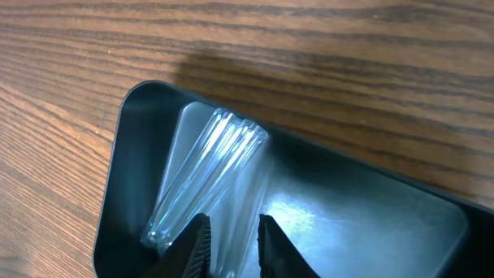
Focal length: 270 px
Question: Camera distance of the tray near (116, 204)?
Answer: 0.157 m

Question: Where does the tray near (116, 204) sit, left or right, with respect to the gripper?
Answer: left

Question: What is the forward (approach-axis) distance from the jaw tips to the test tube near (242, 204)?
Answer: 0.055 m

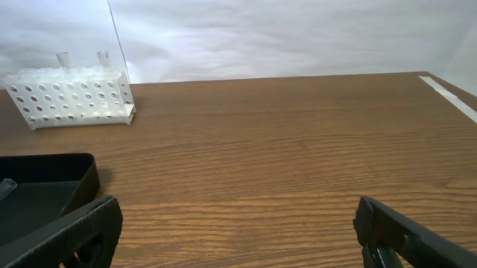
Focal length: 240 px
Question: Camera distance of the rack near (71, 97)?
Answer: 0.410 m

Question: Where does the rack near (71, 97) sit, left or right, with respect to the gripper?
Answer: left

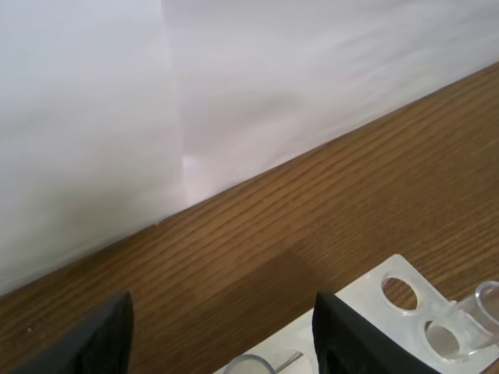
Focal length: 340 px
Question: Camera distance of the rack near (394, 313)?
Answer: 0.144 m

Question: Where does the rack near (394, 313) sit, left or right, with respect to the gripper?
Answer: right

